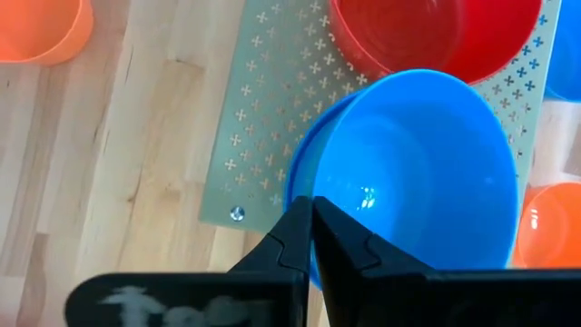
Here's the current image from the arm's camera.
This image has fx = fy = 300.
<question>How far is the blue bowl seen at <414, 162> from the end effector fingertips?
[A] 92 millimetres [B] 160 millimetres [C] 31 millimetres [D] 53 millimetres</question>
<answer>A</answer>
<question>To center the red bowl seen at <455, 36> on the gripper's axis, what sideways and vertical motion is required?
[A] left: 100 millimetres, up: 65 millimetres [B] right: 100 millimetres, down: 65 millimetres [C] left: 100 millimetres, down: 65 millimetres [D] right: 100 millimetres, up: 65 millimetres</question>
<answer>D</answer>
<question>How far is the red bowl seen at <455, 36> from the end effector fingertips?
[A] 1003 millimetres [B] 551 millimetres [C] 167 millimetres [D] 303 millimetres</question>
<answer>C</answer>
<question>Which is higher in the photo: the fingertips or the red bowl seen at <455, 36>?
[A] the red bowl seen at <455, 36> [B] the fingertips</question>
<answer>A</answer>
